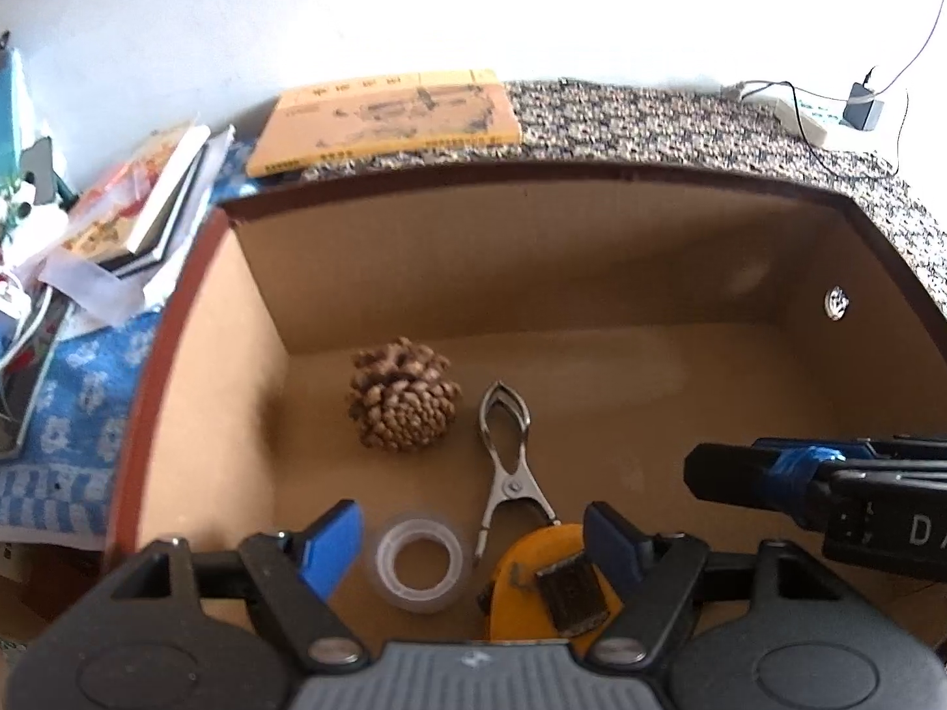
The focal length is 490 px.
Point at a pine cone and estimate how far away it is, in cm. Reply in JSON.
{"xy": [403, 398], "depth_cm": 19.8}
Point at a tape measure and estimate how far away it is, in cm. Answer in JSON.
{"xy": [546, 584], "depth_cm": 16.5}
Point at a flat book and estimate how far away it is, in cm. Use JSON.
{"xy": [387, 125], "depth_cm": 40.1}
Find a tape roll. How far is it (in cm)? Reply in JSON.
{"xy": [421, 569], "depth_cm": 19.6}
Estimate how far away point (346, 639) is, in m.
0.06
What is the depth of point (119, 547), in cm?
9.9
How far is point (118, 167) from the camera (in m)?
0.39
